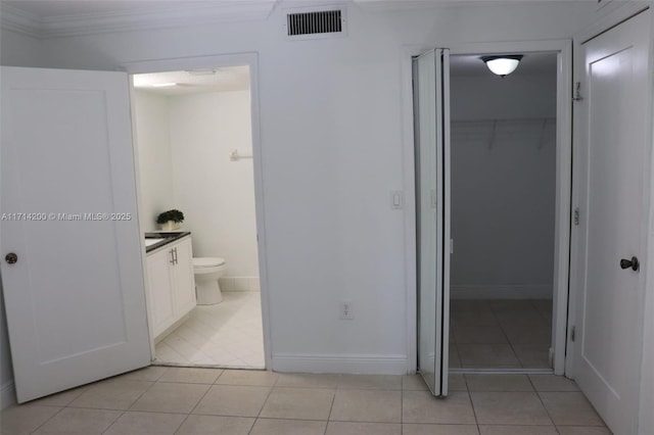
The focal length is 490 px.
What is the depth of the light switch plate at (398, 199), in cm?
299.6
